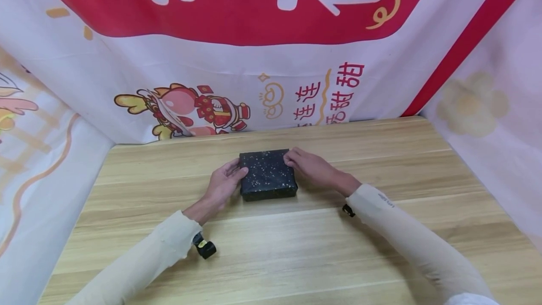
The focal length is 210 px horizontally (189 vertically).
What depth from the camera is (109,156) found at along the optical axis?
0.626m

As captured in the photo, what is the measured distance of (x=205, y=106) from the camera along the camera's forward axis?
22.96 inches

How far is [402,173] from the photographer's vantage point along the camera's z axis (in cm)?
54.4

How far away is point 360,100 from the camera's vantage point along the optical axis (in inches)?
23.03

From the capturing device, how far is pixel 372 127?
658mm

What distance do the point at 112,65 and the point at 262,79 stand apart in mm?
319

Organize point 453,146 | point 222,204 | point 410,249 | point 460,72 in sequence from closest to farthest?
point 410,249 → point 222,204 → point 460,72 → point 453,146

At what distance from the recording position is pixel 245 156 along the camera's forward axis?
0.524m

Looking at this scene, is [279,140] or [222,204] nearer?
[222,204]

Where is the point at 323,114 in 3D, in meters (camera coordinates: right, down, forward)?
(0.161, -0.131, 0.630)

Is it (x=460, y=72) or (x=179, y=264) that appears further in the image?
(x=460, y=72)

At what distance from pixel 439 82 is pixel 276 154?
0.510 m

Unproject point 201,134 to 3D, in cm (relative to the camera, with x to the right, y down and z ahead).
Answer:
(-22.5, -6.5, 66.7)

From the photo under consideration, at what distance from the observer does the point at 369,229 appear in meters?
0.459

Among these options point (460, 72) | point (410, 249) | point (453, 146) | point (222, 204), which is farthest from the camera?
point (453, 146)

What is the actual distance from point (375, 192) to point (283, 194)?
0.195 meters

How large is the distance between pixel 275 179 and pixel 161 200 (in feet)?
0.995

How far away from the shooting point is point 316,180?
1.415 ft

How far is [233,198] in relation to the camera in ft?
1.721

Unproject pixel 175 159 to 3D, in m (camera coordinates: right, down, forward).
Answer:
(-0.279, 0.021, 0.608)

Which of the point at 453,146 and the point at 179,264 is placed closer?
the point at 179,264

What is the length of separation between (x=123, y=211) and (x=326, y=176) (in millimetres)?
502

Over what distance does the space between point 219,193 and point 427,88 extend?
654 millimetres
